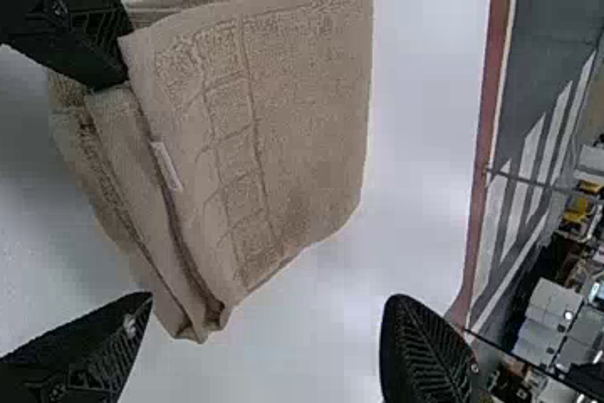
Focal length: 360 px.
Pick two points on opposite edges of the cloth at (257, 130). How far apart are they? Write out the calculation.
True span: about 20.1 cm
Edges: (102, 225), (369, 63)
Span in pixels = sqrt((369 - 102)^2 + (225 - 63)^2) = 312 px
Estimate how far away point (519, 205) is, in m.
4.705
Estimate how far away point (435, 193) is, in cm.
53.9
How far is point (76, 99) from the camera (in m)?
0.158
